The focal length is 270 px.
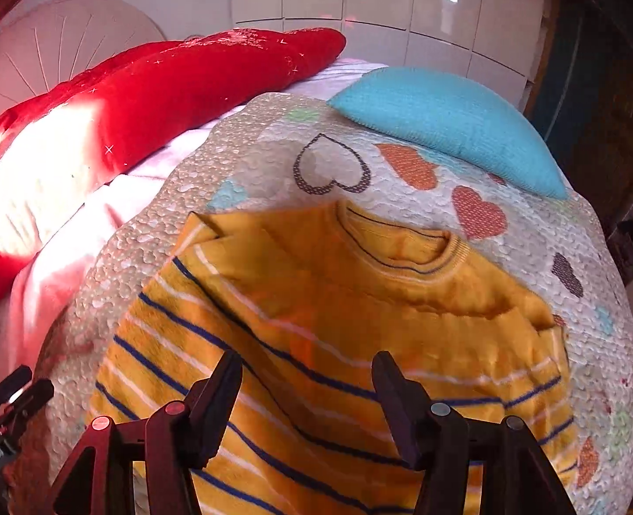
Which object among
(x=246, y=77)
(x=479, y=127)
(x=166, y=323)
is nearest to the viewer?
(x=166, y=323)

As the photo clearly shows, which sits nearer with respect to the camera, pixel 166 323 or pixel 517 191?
pixel 166 323

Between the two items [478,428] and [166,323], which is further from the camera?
[166,323]

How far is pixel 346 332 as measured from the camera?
0.176 m

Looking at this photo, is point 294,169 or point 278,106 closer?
point 294,169

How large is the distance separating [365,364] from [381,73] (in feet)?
1.454

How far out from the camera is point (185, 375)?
0.495 feet

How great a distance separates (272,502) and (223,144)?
1.457 ft

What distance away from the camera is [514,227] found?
30.7 cm

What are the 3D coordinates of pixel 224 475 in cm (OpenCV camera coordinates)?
(-5.4, 12.7, 11.3)

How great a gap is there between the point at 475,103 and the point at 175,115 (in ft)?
1.651

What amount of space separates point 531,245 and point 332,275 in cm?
30.0

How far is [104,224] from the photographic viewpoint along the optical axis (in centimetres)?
28.6

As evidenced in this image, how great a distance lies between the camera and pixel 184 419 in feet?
0.205

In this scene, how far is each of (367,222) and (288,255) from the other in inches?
3.86

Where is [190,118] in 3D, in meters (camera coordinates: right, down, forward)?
(-0.231, -0.269, 0.420)

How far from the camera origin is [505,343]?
6.97 inches

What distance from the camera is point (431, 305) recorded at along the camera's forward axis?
22.1 centimetres

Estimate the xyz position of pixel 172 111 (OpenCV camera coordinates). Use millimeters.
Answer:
(-245, -262, 369)

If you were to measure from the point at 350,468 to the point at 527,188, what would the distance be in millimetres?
498

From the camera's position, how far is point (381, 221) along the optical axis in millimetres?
289

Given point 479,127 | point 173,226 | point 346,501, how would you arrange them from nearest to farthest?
point 346,501 < point 173,226 < point 479,127

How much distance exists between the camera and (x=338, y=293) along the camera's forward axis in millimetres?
205
